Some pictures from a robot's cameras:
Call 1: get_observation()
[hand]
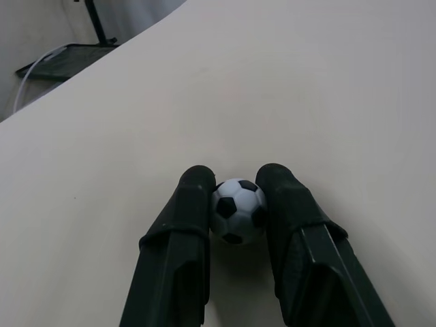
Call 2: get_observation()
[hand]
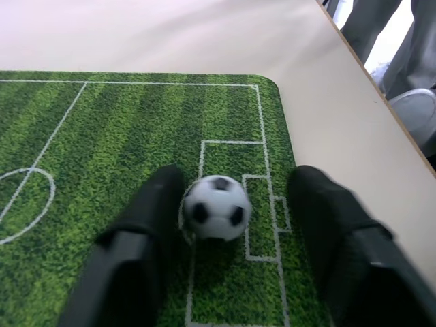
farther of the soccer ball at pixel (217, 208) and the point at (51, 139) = The point at (51, 139)
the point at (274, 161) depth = 11.9 centimetres
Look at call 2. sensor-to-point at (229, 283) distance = 8.2 centimetres
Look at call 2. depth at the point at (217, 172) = 11.5 centimetres
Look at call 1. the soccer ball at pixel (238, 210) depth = 8.0 centimetres
